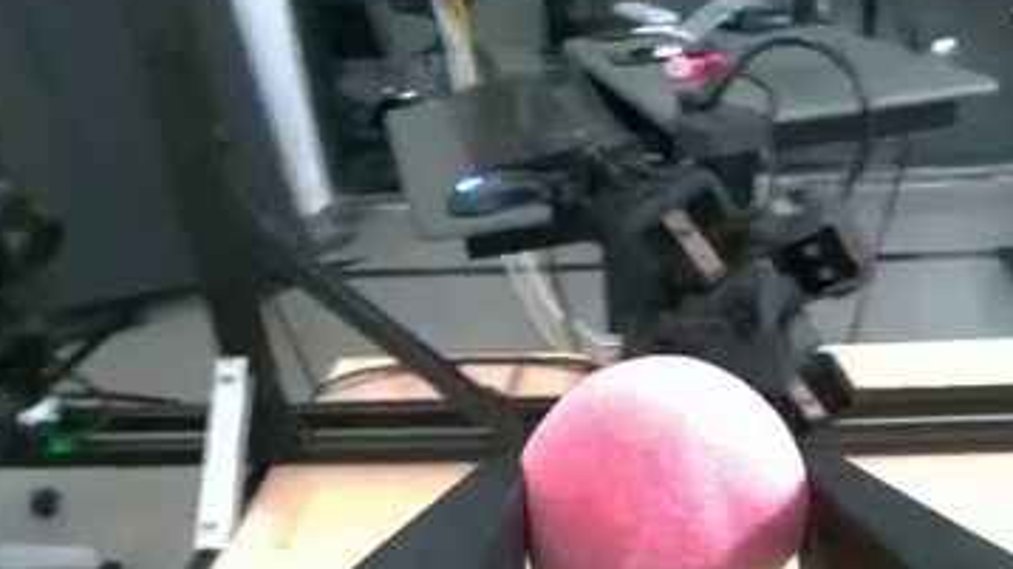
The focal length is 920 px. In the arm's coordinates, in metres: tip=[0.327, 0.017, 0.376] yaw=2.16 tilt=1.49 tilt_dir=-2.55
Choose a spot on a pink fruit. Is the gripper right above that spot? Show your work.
Pink fruit: pixel (660, 505)
Going straight down, the gripper lands at: (675, 491)
Offset right in the image ≈ -0.003 m
Offset up in the image ≈ -0.009 m
Image right, in the arm's axes = (cos(yaw), sin(yaw)) = (cos(2.16), sin(2.16)) = (-0.556, 0.831)
Image up, in the arm's axes = (-sin(yaw), cos(yaw)) = (-0.831, -0.556)
Move = offset right × image right + offset up × image up = -0.003 × (-0.556, 0.831) + (-0.009) × (-0.831, -0.556) = (0.009, 0.003) m
New position = tip + move = (0.327, 0.017) + (0.009, 0.003) = (0.336, 0.020) m
Length of the move = √(0.009² + 0.003²) = 0.009 m
Lined up (within 0.02 m)? 0.009 < 0.02, so yes
